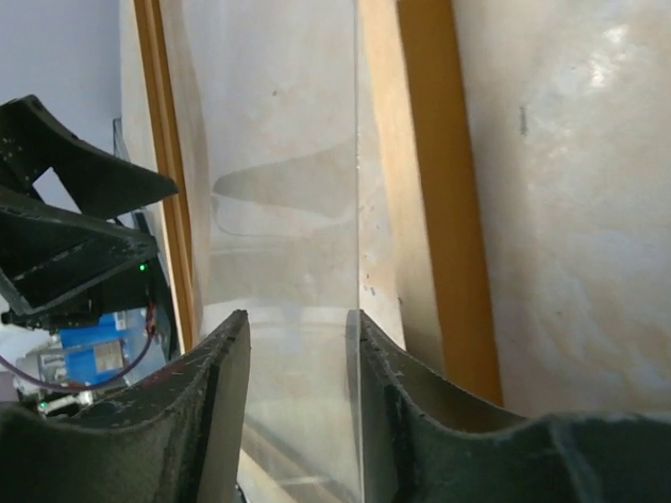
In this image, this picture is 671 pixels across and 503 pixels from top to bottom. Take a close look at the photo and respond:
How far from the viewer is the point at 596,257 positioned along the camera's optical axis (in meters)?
0.103

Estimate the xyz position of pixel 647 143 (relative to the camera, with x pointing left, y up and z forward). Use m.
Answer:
(-0.060, 0.021, 0.092)

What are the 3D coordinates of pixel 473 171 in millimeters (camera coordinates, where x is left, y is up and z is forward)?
(-38, 22, 128)

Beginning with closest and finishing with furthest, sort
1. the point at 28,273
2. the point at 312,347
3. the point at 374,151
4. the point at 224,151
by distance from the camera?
the point at 374,151
the point at 312,347
the point at 28,273
the point at 224,151

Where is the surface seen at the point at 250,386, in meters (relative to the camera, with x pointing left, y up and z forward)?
(0.060, -0.094, 0.316)

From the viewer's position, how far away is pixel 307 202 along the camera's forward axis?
210 mm

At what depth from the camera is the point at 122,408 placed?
2.76 inches

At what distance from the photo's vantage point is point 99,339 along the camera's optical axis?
0.901m

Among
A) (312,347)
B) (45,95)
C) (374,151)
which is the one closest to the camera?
(374,151)

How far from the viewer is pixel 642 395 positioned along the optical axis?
0.322 feet

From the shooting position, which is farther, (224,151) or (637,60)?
(224,151)

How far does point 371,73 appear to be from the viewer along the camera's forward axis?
12.9 centimetres

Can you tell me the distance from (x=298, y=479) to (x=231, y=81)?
0.765ft

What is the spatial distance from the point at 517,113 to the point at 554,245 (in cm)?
3.3

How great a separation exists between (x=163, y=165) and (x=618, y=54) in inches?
14.38

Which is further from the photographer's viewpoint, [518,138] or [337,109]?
[337,109]

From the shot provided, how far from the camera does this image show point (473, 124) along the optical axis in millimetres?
126

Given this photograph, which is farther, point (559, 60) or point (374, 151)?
point (374, 151)

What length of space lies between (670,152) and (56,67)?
0.732m

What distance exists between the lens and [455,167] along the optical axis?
0.125 m

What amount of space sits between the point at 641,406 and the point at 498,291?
41mm

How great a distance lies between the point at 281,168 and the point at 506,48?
13.5 centimetres

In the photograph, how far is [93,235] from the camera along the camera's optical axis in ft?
0.836
